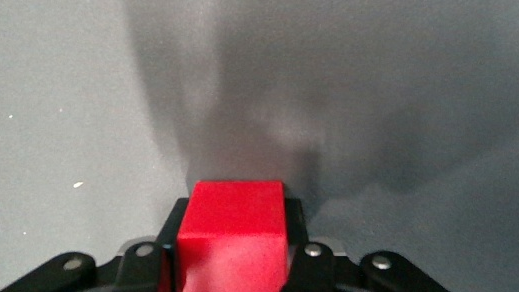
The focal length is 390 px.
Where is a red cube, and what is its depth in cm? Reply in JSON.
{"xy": [231, 237], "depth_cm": 11.6}
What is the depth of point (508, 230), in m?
0.147
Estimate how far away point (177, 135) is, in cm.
14.8
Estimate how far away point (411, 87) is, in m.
0.131
